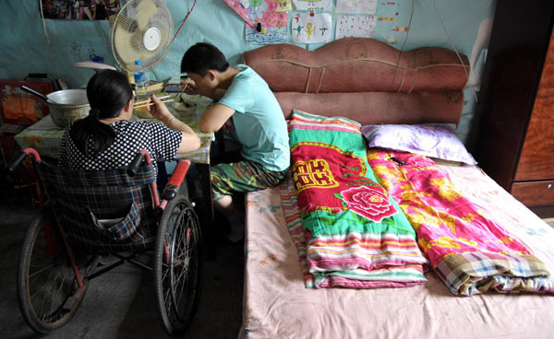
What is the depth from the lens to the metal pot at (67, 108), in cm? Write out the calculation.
Edges: (48, 108), (90, 108)
True size across the view ~ 19.6 cm
Size in the image = 90 - 48 = 42 px
Focal length ~ 370 px
Distance = focal length * true size / size in the image = 370 * 19.6 / 42 = 172.7 cm
